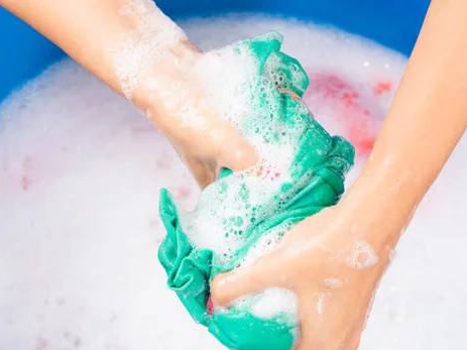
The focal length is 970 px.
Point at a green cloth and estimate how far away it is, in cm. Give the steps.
Position in the image: (267, 217)
Edges: (219, 338), (298, 63)
Size in pixels = sqrt((298 - 219)^2 + (338 - 63)^2) = 286 px
Real size: about 24.0 cm
Depth = focal length * real size / size in pixels = 970 * 24.0 / 286 = 81.4 cm
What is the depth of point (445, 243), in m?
1.085
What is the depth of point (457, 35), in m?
0.717
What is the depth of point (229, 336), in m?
0.771
